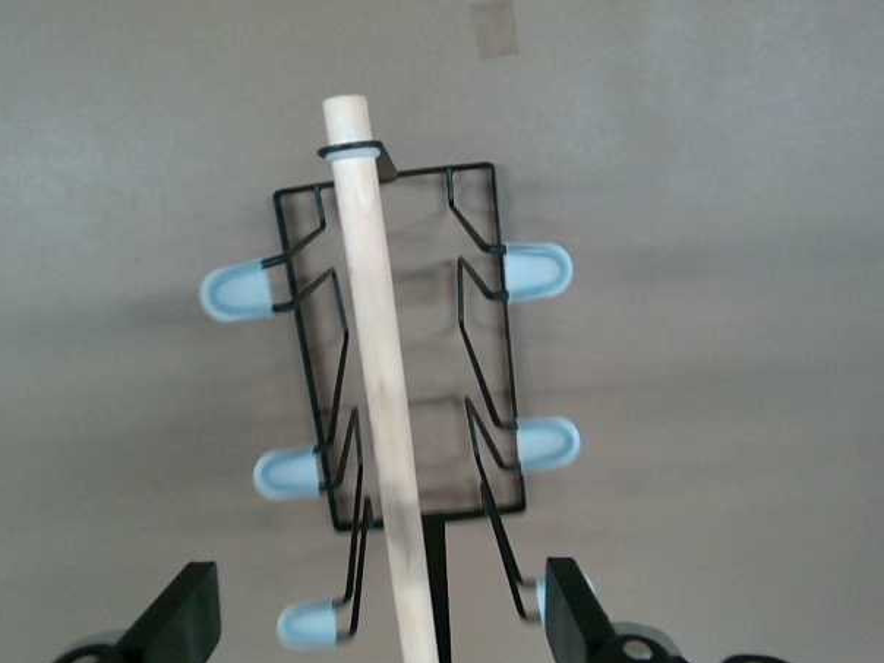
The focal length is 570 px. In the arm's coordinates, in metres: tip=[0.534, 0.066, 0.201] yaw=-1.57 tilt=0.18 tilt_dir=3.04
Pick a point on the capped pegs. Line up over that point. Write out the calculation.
Capped pegs: at (533, 270)
Spot straight below the gripper: (390, 522)
Offset right in the picture ≈ 0.052 m
Offset up in the picture ≈ 0.079 m
Picture right, in the arm's axes = (cos(yaw), sin(yaw)) = (cos(-1.57), sin(-1.57)) = (0.001, -1.000)
Picture up, in the arm's axes = (-sin(yaw), cos(yaw)) = (1.000, 0.001)
Move = offset right · picture right + offset up · picture up = 0.052 · (0.001, -1.000) + 0.079 · (1.000, 0.001) = (0.079, -0.052) m
Target = tip + move = (0.534, 0.066) + (0.079, -0.052) = (0.613, 0.014) m
Length of the move = √(0.079² + (-0.052)²) = 0.095 m
Lined up to begin with (within 0.02 m)? 0.095 ≥ 0.02, so no
